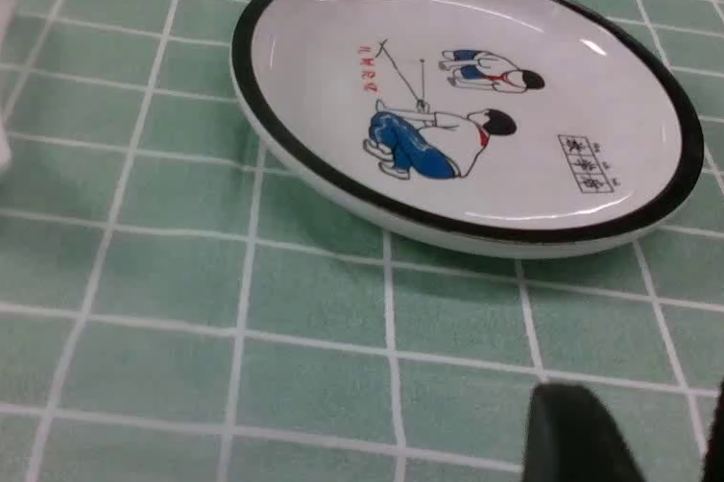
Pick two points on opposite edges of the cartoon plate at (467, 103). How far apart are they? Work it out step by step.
Real span ≈ 18.6 cm
Edges: (231, 49), (701, 167)
Apparent span = √((701 − 231)² + (167 − 49)²) = 485 px
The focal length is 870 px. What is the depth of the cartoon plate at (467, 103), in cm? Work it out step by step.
Depth = focal length × real span ÷ apparent span = 870 × 18.6 ÷ 485 = 33.4 cm
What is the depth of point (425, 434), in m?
0.26
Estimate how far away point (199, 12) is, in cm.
39.7
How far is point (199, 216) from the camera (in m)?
0.30
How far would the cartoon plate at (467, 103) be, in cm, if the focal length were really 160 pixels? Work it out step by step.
Depth = focal length × real span ÷ apparent span = 160 × 18.6 ÷ 485 = 6.1 cm
